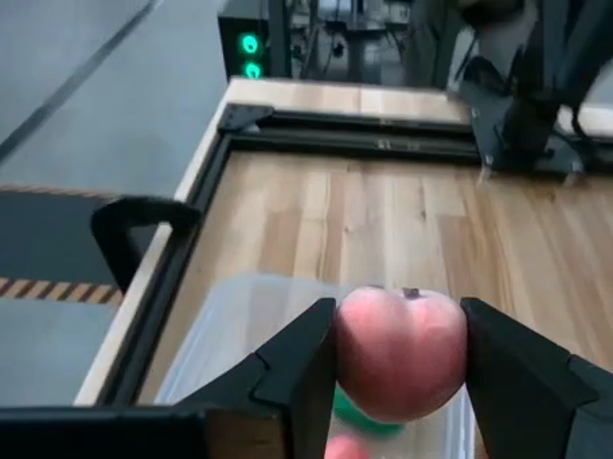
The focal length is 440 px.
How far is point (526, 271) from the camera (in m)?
0.433
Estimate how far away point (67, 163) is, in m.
1.861
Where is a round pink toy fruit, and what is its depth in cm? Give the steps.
Pixel: (403, 326)
Opposite edges: (401, 290), (401, 422)
Span in the image = 422 - 290 = 132 px
Real span ~ 2.9 cm
Distance = focal length * real span / span in the image = 440 * 2.9 / 132 = 9.7 cm
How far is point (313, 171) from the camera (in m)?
0.519
